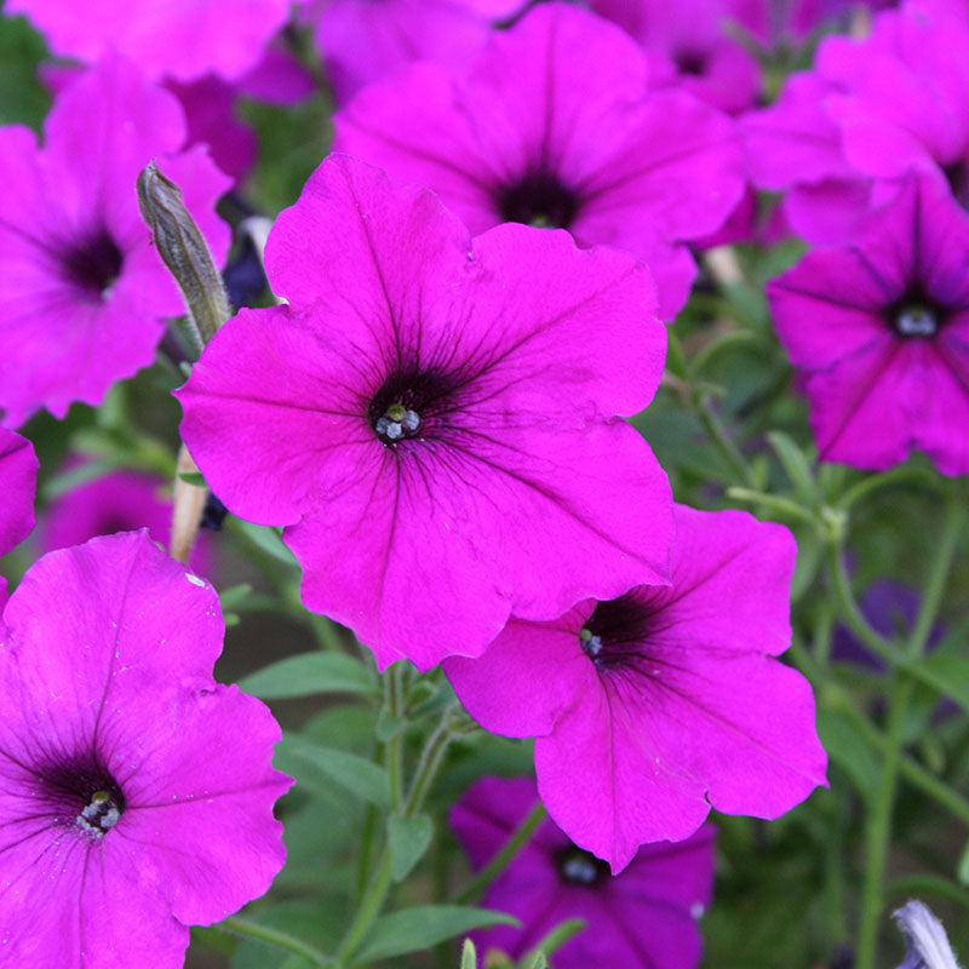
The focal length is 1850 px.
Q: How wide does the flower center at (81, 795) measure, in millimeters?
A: 12 mm.
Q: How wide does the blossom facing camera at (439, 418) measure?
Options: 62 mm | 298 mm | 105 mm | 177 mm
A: 62 mm
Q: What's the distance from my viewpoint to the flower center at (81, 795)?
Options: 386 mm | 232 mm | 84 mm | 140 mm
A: 232 mm
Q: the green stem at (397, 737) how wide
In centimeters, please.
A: 0.2 cm.
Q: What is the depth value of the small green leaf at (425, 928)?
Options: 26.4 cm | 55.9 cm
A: 26.4 cm
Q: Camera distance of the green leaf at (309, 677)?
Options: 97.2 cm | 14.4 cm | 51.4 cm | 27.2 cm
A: 27.2 cm
